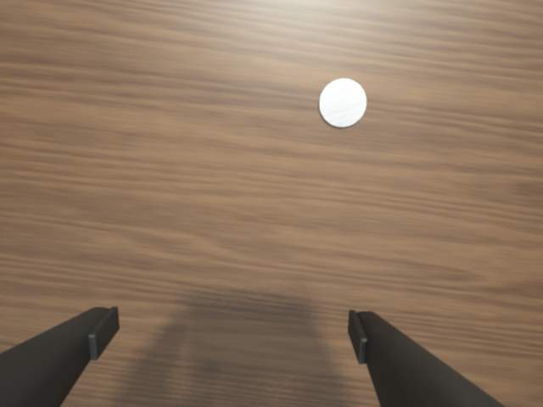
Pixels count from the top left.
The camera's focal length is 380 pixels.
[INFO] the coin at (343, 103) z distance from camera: 20.2 cm.
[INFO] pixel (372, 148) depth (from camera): 21.0 cm.
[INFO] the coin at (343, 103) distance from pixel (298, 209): 6.3 cm.
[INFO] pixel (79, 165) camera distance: 21.4 cm.
